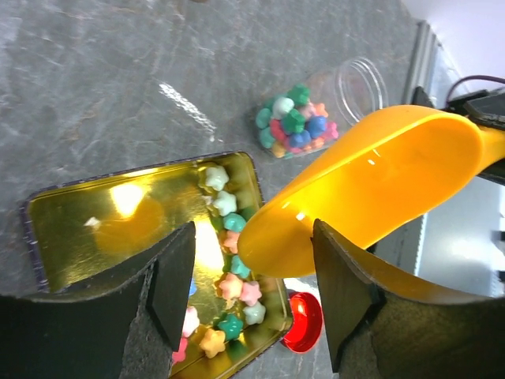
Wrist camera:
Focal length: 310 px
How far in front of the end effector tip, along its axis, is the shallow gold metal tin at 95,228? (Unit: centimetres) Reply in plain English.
The fingertips would draw even with the shallow gold metal tin at 95,228 after a forward move of 4.8 centimetres.
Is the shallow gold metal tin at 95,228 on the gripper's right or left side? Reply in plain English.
With respect to the fingers, the shallow gold metal tin at 95,228 is located on the left.
